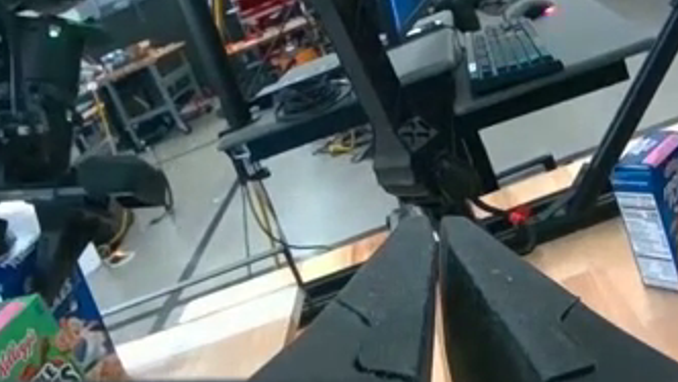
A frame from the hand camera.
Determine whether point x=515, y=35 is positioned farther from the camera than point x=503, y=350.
yep
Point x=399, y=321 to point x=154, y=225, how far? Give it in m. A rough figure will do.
They're about 4.91 metres apart.
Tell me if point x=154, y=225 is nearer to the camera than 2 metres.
nope
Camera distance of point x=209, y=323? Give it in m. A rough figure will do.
Its depth is about 0.54 metres.
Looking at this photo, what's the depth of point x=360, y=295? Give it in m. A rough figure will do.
0.08 metres or so.
